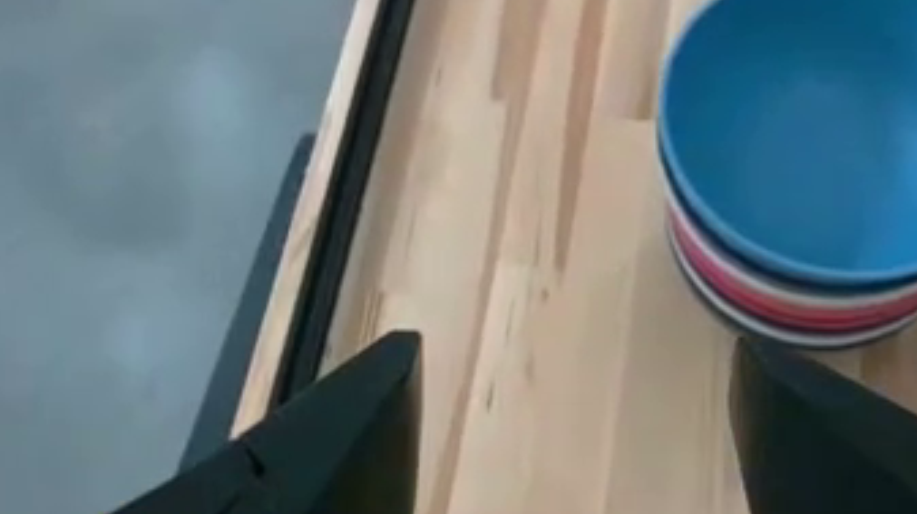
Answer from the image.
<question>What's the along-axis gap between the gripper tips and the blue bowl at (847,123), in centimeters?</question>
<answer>about 32.2 cm</answer>
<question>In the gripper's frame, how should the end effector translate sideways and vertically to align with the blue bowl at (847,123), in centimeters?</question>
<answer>15.1 cm right / 4.4 cm down</answer>
